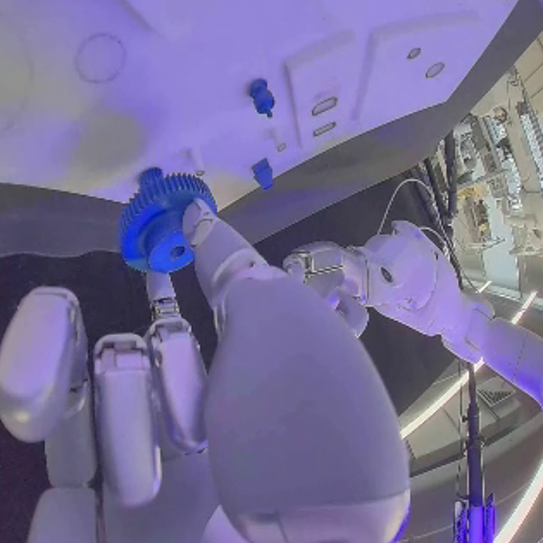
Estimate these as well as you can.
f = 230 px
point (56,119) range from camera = 3 inches
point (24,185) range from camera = 4 inches
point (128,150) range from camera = 5 inches
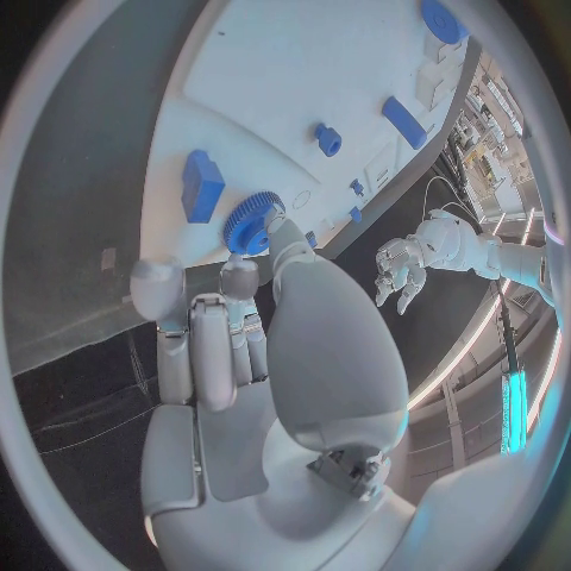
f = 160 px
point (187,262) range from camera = 5 inches
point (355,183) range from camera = 8 inches
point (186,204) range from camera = 3 inches
